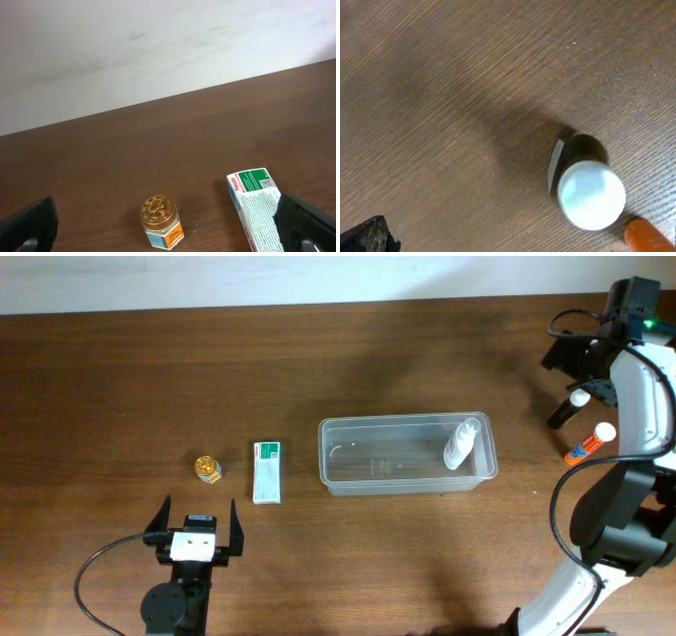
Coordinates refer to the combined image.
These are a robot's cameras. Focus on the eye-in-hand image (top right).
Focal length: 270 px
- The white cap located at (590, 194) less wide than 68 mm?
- Yes.
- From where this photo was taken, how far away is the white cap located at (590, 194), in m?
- The white cap located at (590, 194) sits 0.13 m from the camera.
